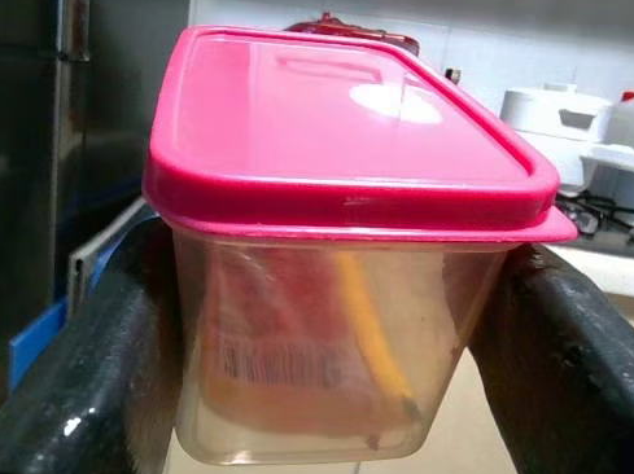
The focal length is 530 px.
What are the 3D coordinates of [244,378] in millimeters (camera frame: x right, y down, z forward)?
(-13, 25, 94)

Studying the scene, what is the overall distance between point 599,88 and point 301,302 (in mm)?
1267

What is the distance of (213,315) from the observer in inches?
3.11

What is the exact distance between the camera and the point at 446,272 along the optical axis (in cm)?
7.8

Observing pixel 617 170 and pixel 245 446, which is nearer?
pixel 245 446

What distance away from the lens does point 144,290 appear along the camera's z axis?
7.0 cm

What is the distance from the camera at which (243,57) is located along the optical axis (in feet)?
0.39

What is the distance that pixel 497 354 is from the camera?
0.09 metres

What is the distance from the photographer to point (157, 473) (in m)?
0.07

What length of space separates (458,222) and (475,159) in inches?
0.53

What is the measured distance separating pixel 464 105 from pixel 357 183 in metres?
0.05

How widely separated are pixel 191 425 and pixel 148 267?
40mm

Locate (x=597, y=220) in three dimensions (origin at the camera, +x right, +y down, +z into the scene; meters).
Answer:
(0.439, -0.027, 0.843)

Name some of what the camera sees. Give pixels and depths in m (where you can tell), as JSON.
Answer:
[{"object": "clear plastic container", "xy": [337, 288]}, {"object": "pink-lidded container", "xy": [345, 238], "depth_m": 0.067}]

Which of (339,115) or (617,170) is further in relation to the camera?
(617,170)

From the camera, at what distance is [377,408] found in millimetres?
102

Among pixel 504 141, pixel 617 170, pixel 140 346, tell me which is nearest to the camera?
pixel 140 346

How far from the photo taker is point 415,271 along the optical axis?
0.254 feet
